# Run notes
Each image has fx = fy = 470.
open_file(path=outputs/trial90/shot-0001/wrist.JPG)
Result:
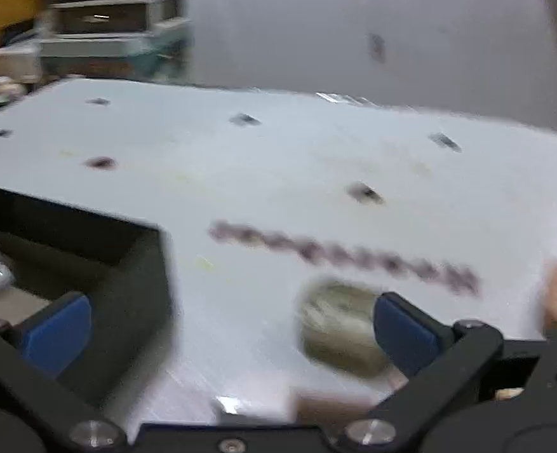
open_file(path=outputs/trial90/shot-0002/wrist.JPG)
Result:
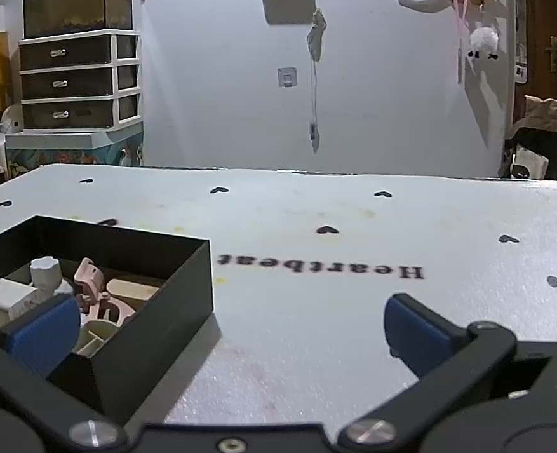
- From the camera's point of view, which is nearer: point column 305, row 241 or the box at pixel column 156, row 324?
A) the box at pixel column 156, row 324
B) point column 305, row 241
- A
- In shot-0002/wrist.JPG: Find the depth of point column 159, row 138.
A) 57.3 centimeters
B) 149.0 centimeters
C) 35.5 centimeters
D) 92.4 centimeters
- B
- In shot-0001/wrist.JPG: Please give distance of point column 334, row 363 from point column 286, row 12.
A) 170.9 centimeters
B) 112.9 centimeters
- B
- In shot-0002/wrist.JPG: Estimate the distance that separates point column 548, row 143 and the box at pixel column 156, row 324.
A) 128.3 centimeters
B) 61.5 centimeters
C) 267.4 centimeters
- A
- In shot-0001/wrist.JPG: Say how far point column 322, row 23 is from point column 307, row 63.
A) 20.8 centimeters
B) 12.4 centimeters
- B
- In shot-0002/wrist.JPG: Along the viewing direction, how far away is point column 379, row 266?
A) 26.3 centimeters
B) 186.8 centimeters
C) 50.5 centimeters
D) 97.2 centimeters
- C
